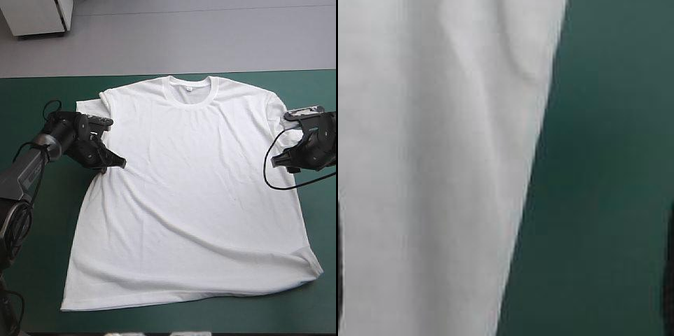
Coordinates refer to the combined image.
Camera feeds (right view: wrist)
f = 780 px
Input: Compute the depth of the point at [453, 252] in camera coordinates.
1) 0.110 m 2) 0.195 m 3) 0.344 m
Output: 2) 0.195 m
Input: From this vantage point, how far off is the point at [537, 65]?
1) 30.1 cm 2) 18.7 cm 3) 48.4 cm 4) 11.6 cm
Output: 2) 18.7 cm
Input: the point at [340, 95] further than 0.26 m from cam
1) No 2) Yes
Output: 1) No
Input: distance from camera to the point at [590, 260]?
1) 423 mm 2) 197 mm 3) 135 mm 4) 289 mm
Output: 2) 197 mm
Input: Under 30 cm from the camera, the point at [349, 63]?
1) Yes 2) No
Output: 1) Yes
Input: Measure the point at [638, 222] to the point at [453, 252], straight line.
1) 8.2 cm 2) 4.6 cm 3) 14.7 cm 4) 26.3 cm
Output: 2) 4.6 cm
